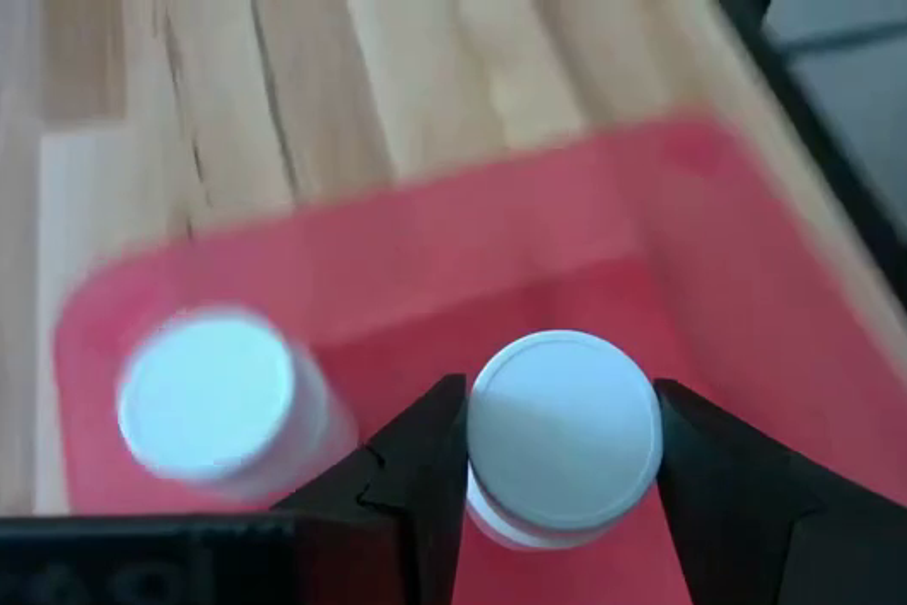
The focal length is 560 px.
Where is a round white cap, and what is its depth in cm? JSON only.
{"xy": [566, 421], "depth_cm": 9.7}
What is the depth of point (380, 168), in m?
0.23
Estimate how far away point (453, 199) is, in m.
0.15
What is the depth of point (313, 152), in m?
0.23
